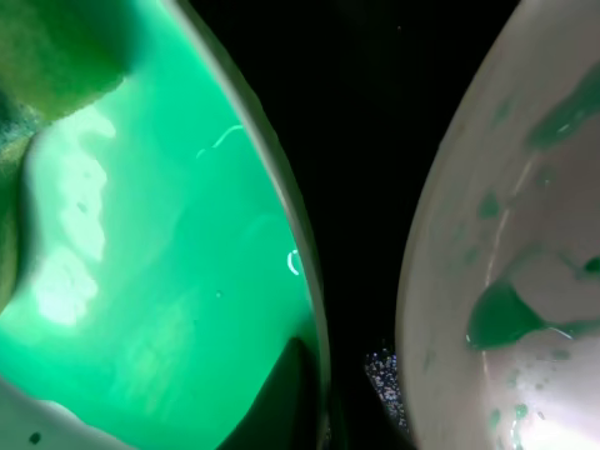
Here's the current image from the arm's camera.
camera to pixel (89, 386) longer than camera to pixel (69, 94)? Return JSON.
=> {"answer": true}
Distance from pixel (54, 210) to pixel (284, 380) in mm? Return JSON.
=> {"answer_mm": 80}
I want the depth gap: how far behind pixel (284, 380) is pixel (256, 275) in mm? Return JSON.
=> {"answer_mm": 21}
Which is closer to where the photo was taken from, pixel (11, 318) or pixel (54, 210)? Return JSON.
=> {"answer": "pixel (54, 210)"}
Report the depth value at pixel (56, 351). In mm, please. Return JSON.
=> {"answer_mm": 139}
